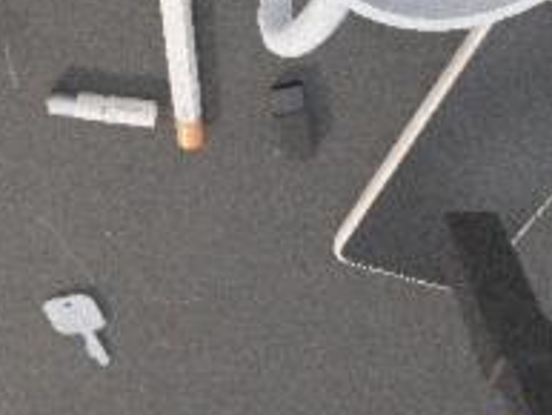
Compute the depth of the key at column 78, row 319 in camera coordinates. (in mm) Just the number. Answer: 432
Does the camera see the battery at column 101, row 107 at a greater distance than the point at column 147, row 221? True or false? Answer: False
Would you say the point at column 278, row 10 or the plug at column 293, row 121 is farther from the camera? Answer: plug at column 293, row 121
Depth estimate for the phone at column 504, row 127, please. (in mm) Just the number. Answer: 359
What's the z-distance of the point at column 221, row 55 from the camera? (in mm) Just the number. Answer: 334
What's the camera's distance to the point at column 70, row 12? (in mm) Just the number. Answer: 315
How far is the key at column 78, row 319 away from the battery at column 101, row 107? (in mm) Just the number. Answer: 143
